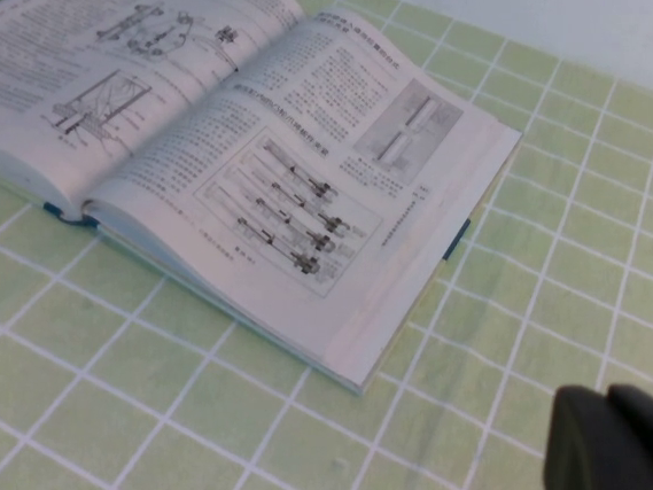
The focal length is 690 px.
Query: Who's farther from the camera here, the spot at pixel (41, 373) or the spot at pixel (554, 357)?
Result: The spot at pixel (554, 357), by depth.
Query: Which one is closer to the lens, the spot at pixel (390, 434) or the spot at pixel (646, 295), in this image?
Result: That would be the spot at pixel (390, 434).
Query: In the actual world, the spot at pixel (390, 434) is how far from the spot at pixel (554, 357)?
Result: It comes to 11 cm.
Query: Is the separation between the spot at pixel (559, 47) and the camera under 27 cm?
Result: no
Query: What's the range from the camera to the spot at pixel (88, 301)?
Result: It's about 37 cm away.
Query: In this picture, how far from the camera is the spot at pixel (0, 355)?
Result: 35 cm, roughly.
